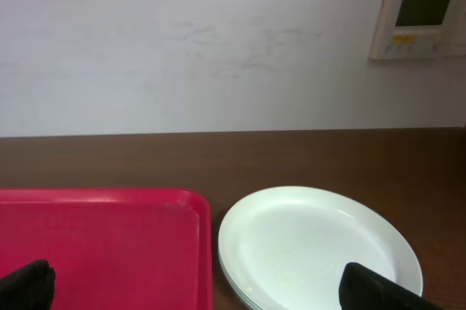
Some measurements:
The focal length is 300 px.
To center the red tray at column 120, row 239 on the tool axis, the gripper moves 0.09 m to the left and 0.15 m down.
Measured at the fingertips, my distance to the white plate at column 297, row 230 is 0.28 m.
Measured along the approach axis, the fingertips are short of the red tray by 0.21 m.
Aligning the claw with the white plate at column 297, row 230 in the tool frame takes 0.12 m to the right and 0.14 m down.
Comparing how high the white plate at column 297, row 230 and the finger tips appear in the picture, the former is higher.
